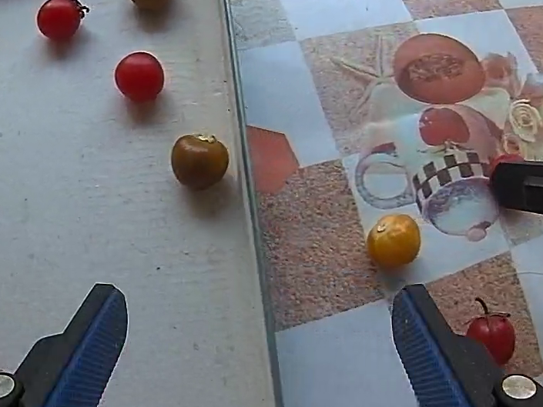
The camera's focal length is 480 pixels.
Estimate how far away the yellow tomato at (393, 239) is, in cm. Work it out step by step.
True span: about 2.1 cm
Edge pixels: (393, 214), (393, 268)
Span in the image = 268 - 214 = 54 px
Distance from the camera = focal length * true span / span in the image = 480 * 2.1 / 54 = 18.7 cm
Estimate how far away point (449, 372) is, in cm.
8.0
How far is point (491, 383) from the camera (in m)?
0.076
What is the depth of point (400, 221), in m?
0.181
